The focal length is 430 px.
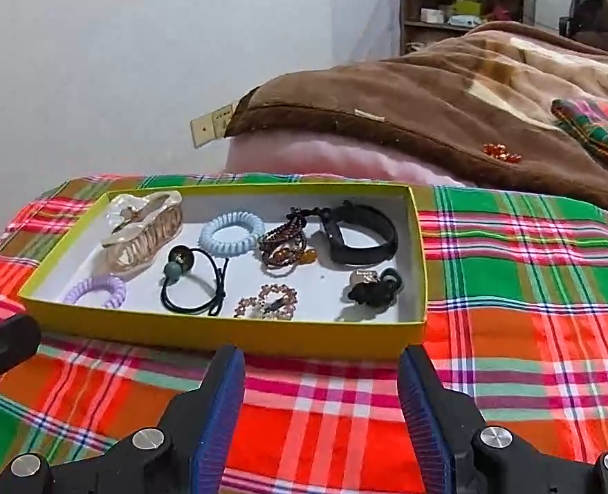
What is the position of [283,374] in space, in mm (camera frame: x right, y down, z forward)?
(-12, 72, 232)

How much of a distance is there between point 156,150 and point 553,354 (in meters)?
1.15

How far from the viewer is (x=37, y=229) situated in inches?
15.18

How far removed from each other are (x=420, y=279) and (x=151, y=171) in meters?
1.06

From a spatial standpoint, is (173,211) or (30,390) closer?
(30,390)

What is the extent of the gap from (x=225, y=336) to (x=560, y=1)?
260.0cm

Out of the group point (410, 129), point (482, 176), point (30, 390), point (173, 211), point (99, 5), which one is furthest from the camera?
point (99, 5)

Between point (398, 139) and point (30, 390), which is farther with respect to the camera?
point (398, 139)

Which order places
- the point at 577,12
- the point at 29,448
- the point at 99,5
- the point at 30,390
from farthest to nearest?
the point at 577,12 → the point at 99,5 → the point at 30,390 → the point at 29,448

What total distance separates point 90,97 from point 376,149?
31.18 inches

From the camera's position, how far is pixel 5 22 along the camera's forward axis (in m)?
0.66

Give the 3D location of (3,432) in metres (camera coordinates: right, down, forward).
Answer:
(-0.188, 0.114, 0.198)

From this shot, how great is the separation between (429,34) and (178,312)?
2.30 metres

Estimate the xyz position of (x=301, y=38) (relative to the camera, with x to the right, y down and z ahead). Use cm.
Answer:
(-1.5, -79.8, 149.7)

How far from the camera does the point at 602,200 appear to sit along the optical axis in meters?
0.40

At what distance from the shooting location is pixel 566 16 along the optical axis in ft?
5.67

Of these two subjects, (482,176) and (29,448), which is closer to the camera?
(29,448)

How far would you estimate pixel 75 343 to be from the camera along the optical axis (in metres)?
0.26

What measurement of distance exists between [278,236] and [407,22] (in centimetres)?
221.0

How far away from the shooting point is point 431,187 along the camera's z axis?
1.255ft

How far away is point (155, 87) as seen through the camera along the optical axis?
1072 mm

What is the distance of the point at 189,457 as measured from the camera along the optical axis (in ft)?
0.24

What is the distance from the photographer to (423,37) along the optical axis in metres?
2.10
